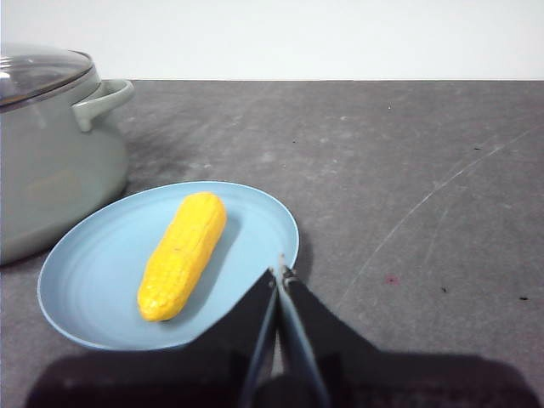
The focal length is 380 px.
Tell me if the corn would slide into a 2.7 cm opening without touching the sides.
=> No
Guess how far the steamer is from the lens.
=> 31.0 cm
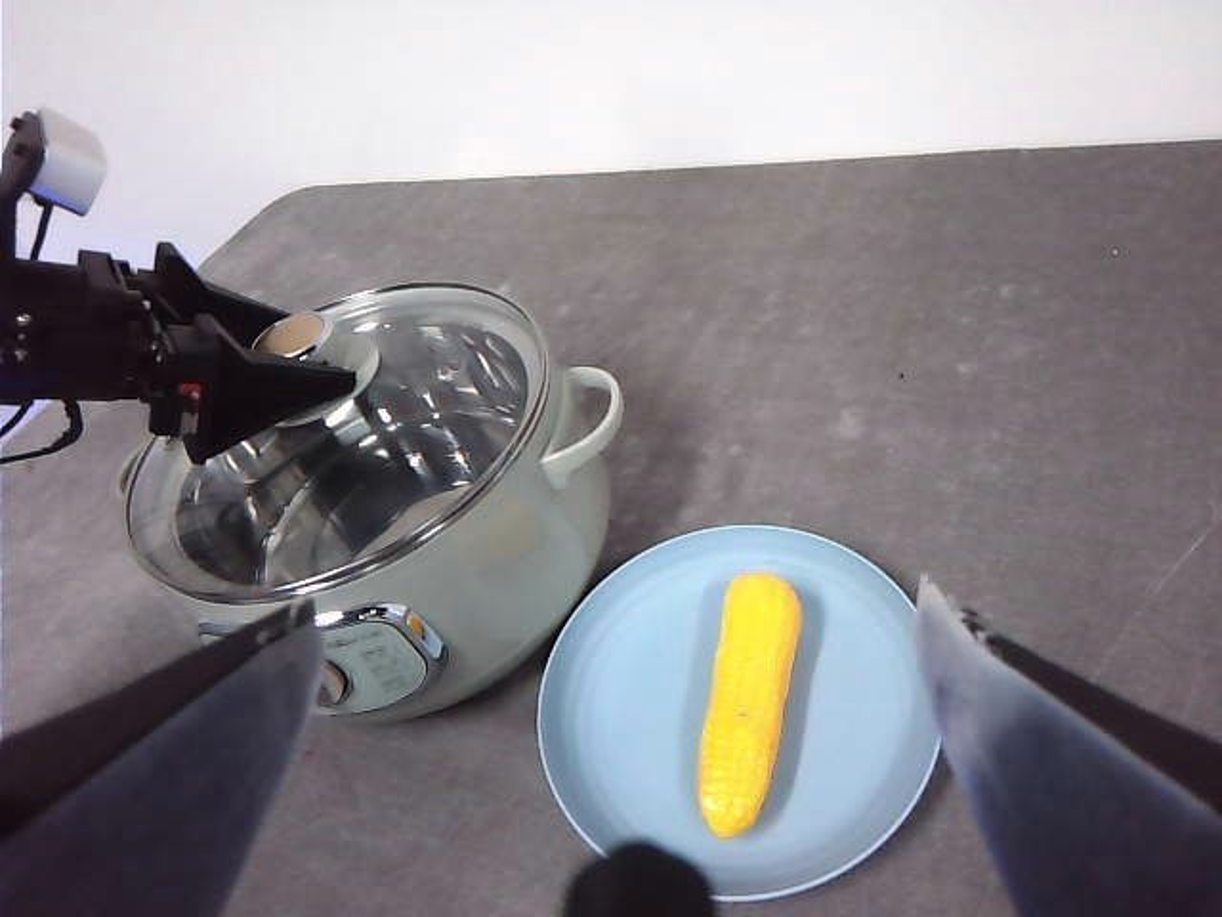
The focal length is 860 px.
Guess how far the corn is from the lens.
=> 40.2 cm
